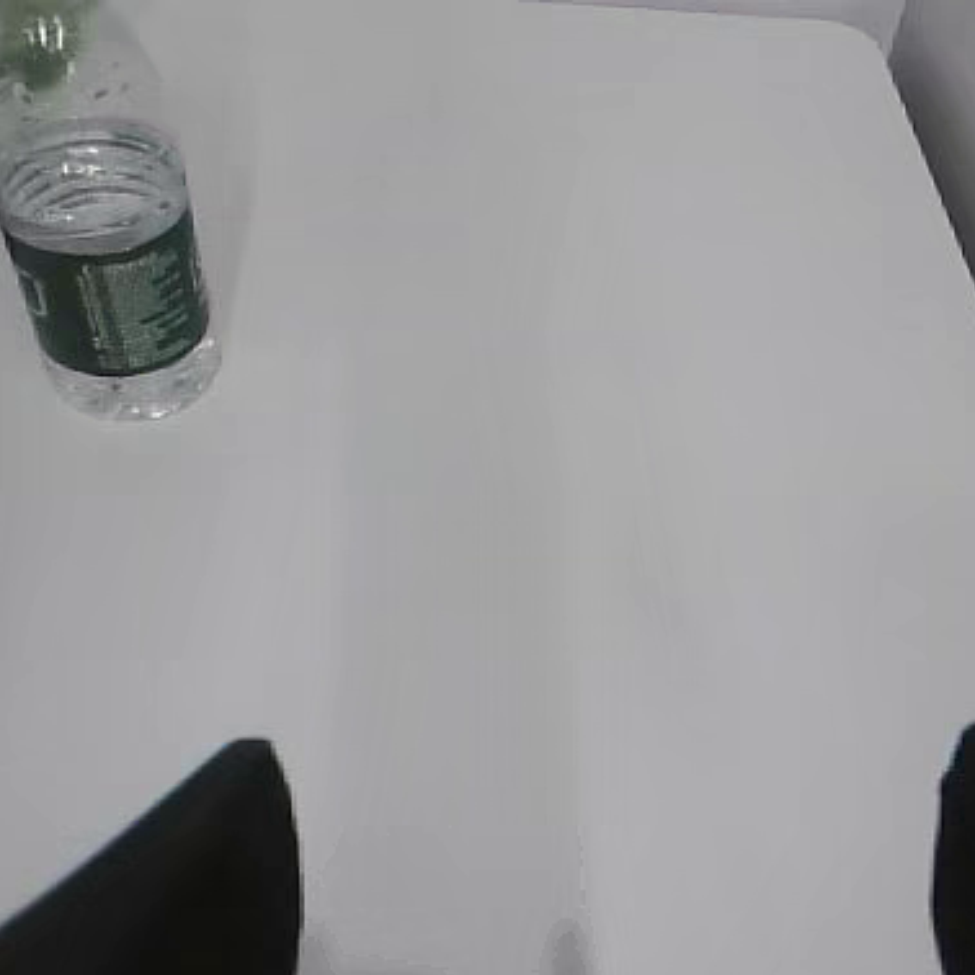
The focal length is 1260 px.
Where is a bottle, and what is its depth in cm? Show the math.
Position in the image: (76, 148)
Edge pixels: (3, 230), (183, 176)
Apparent size = √((183 − 3)² + (230 − 176)²) = 188 px
True size ≈ 5.5 cm
Depth = focal length × true size / apparent size = 1260 × 5.5 / 188 = 36.9 cm
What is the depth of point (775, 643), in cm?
42.3
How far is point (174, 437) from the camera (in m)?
0.444
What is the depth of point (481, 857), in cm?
36.2
